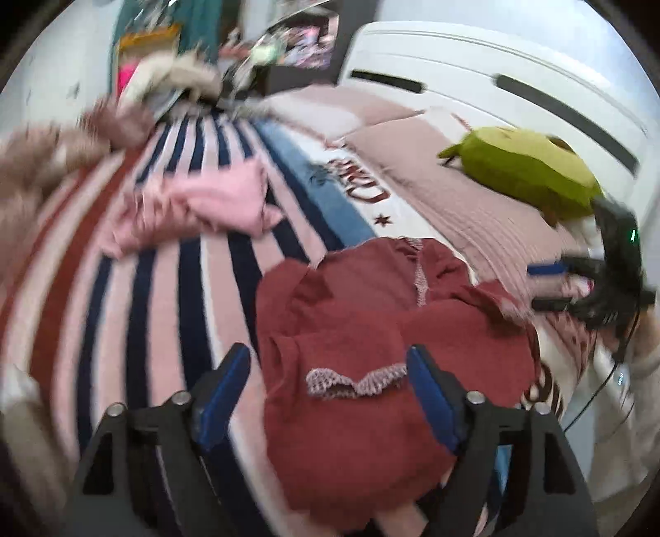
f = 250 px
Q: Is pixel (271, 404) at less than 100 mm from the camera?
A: No.
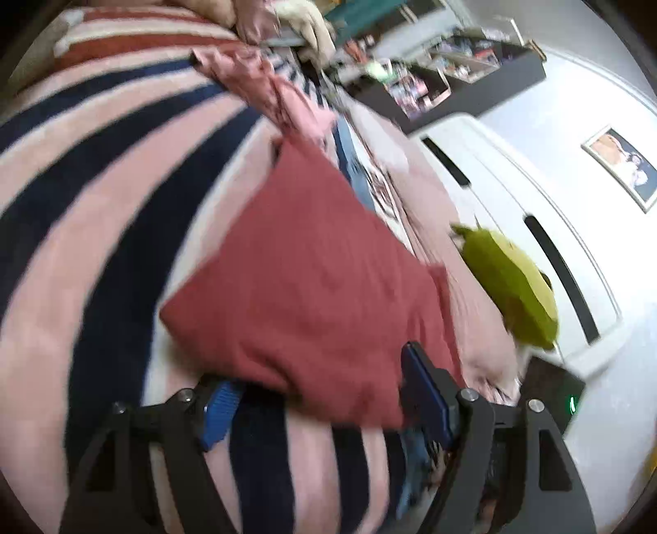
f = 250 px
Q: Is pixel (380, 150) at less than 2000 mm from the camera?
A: Yes.
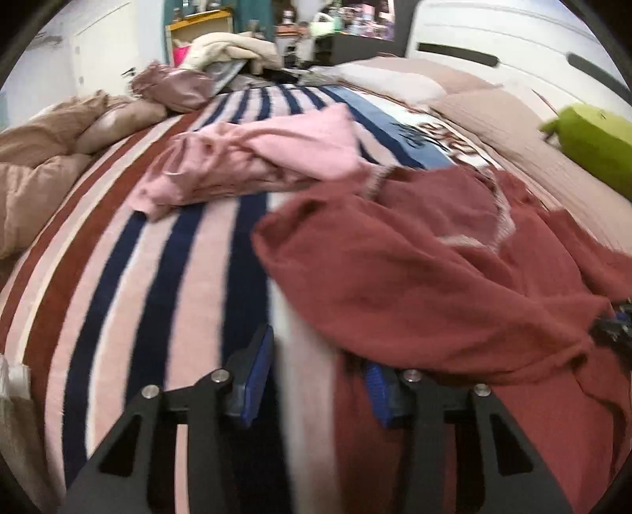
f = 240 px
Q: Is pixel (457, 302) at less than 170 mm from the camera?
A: Yes.
